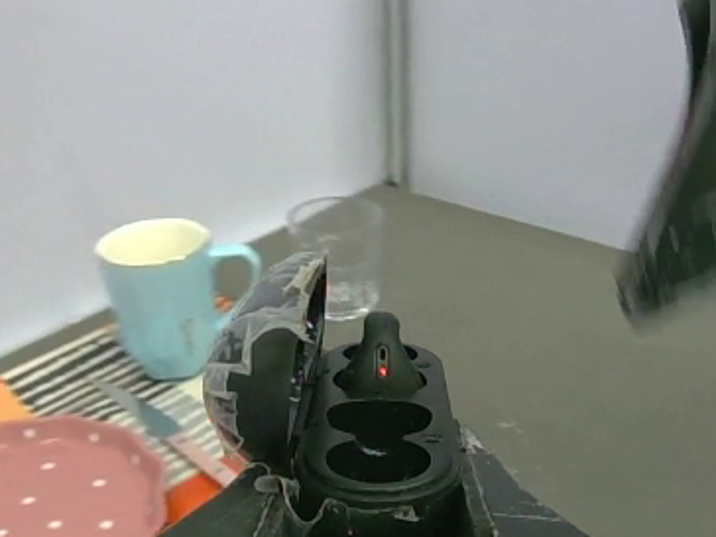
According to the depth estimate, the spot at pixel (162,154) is 0.784 m from the camera.
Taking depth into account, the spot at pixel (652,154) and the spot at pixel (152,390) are 0.558 m apart.
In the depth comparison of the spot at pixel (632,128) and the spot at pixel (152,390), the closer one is the spot at pixel (152,390).
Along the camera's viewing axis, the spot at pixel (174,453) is 0.532 m out.
